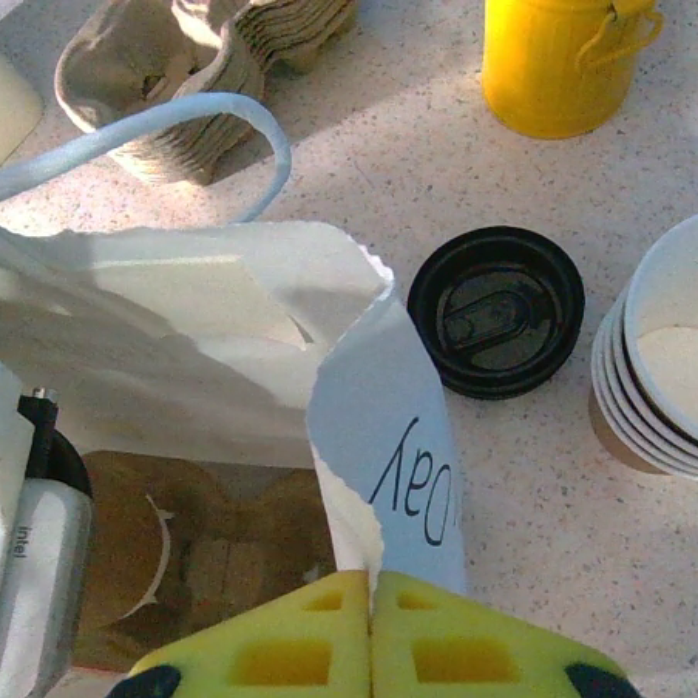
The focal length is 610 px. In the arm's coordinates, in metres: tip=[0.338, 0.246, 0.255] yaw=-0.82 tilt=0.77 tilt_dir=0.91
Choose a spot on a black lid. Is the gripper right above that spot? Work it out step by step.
Black lid: pixel (498, 300)
Going straight down, the gripper lands at: (442, 574)
Error right in the image ≈ 0.039 m
Error up in the image ≈ 0.141 m
Image right, in the arm's axes = (cos(yaw), sin(yaw)) = (cos(-0.82), sin(-0.82)) = (0.682, -0.731)
Image up, in the arm's axes = (-sin(yaw), cos(yaw)) = (0.731, 0.682)
Move = error right × image right + error up × image up = 0.039 × (0.682, -0.731) + 0.141 × (0.731, 0.682) = (0.130, 0.068) m
Target = tip + move = (0.338, 0.246) + (0.130, 0.068) = (0.468, 0.314) m
Distance to move = √(0.130² + 0.068²) = 0.147 m
Lined up (within 0.02 m)? 0.147 ≥ 0.02, so no
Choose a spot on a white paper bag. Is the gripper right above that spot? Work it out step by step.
White paper bag: pixel (170, 343)
Going straight down, the gripper lands at: (442, 574)
Error right in the image ≈ -0.075 m
Error up in the image ≈ 0.074 m
Image right, in the arm's axes = (cos(yaw), sin(yaw)) = (cos(-0.82), sin(-0.82)) = (0.682, -0.731)
Image up, in the arm's axes = (-sin(yaw), cos(yaw)) = (0.731, 0.682)
Move = error right × image right + error up × image up = -0.075 × (0.682, -0.731) + 0.074 × (0.731, 0.682) = (0.003, 0.105) m
Target = tip + move = (0.338, 0.246) + (0.003, 0.105) = (0.341, 0.351) m
Distance to move = √(0.003² + 0.105²) = 0.105 m
Lined up (within 0.02 m)? 0.105 ≥ 0.02, so no
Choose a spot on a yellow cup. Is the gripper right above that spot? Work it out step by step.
Yellow cup: pixel (559, 65)
Going straight down, the gripper lands at: (442, 574)
Error right in the image ≈ 0.079 m
Error up in the image ≈ 0.256 m
Image right, in the arm's axes = (cos(yaw), sin(yaw)) = (cos(-0.82), sin(-0.82)) = (0.682, -0.731)
Image up, in the arm's axes = (-sin(yaw), cos(yaw)) = (0.731, 0.682)
Move = error right × image right + error up × image up = 0.079 × (0.682, -0.731) + 0.256 × (0.731, 0.682) = (0.241, 0.117) m
Target = tip + move = (0.338, 0.246) + (0.241, 0.117) = (0.579, 0.363) m
Distance to move = √(0.241² + 0.117²) = 0.268 m
Lined up (within 0.02 m)? 0.268 ≥ 0.02, so no
